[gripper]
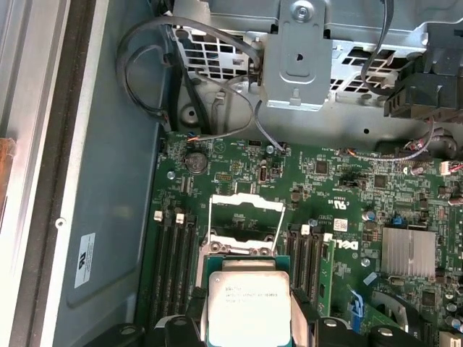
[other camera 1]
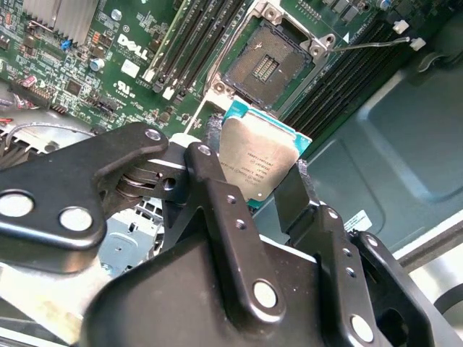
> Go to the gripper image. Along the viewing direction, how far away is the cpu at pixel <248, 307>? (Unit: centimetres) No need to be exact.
15 cm
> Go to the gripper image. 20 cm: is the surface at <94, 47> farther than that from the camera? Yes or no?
no
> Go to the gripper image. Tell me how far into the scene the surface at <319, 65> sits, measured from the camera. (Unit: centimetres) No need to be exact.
21 cm
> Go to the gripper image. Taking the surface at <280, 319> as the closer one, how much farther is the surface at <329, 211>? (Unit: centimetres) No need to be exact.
13 cm
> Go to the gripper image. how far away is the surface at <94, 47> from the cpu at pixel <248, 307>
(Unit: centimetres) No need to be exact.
15 cm
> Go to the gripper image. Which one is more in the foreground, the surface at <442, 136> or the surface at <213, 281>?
the surface at <213, 281>
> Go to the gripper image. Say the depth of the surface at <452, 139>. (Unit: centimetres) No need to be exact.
27 cm
